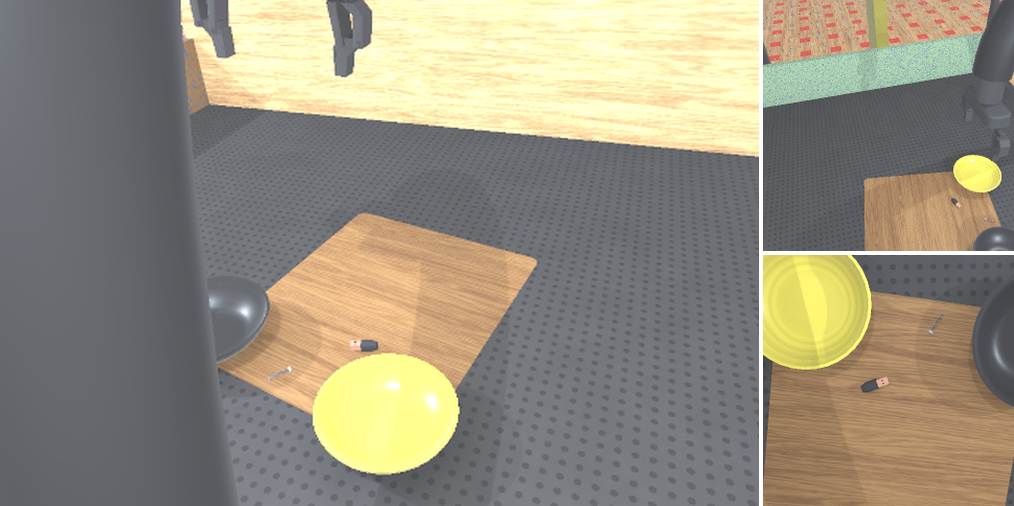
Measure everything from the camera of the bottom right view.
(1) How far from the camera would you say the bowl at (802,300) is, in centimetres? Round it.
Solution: 41 centimetres
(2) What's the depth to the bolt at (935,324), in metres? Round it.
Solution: 0.40 metres
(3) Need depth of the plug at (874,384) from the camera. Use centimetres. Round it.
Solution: 41 centimetres
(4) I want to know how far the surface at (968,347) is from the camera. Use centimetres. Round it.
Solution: 41 centimetres
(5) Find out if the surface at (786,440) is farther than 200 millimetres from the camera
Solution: yes
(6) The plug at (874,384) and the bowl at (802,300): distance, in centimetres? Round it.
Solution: 11 centimetres
